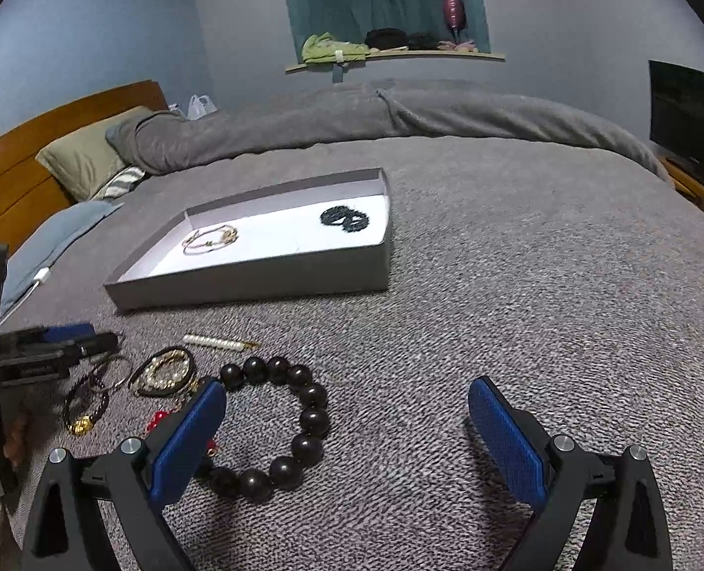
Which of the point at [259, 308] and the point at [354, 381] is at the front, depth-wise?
The point at [354, 381]
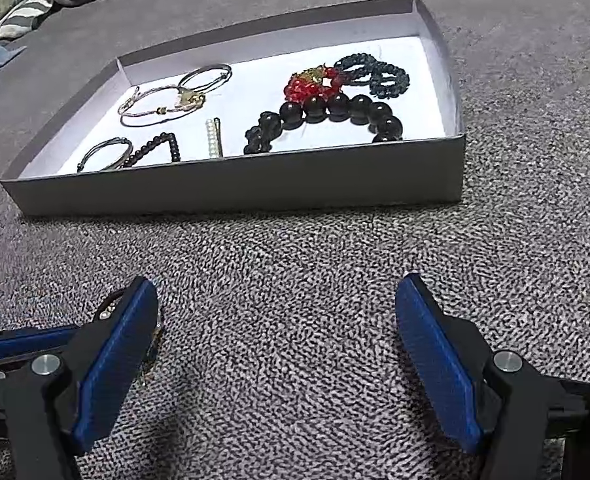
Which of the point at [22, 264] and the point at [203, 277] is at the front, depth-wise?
The point at [203, 277]
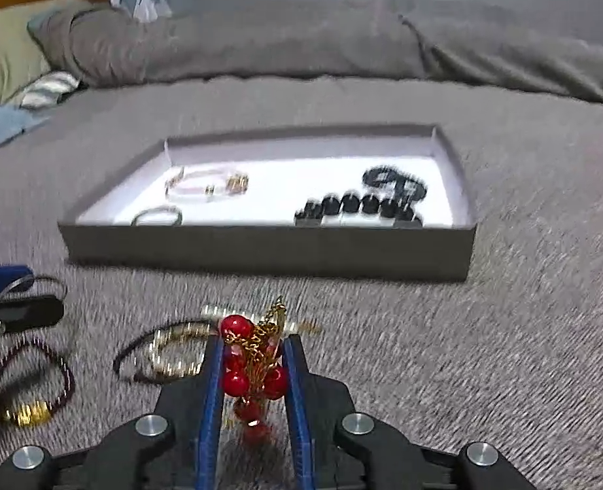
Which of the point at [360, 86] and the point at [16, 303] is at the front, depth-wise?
The point at [16, 303]
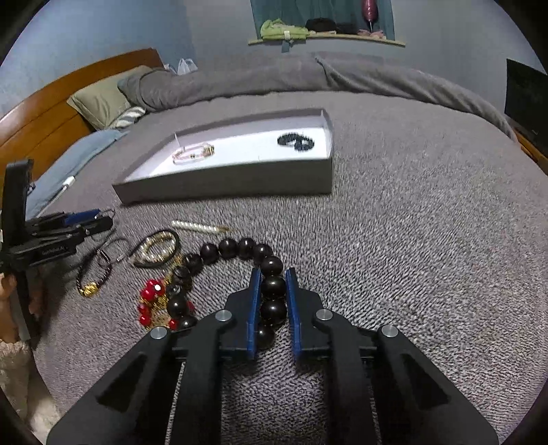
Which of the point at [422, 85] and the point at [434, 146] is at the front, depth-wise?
The point at [434, 146]
